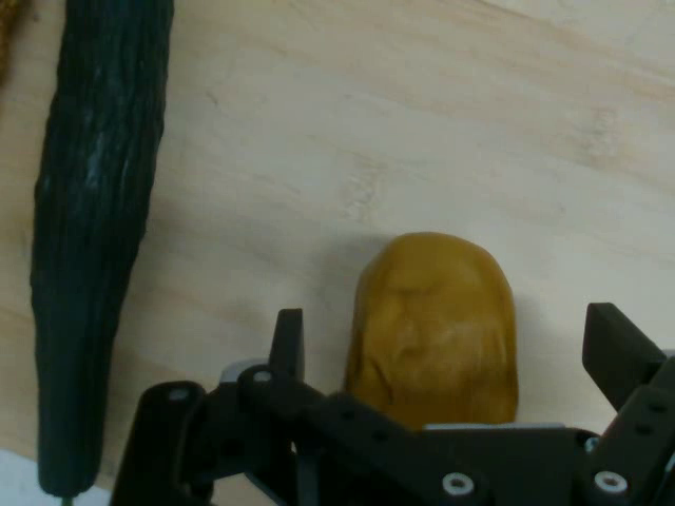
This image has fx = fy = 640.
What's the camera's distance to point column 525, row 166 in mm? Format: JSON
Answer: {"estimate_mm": 222}
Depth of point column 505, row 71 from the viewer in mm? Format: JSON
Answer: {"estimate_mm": 228}
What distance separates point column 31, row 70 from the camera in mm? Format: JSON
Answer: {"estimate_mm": 233}
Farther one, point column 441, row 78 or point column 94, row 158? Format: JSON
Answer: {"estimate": "point column 441, row 78"}
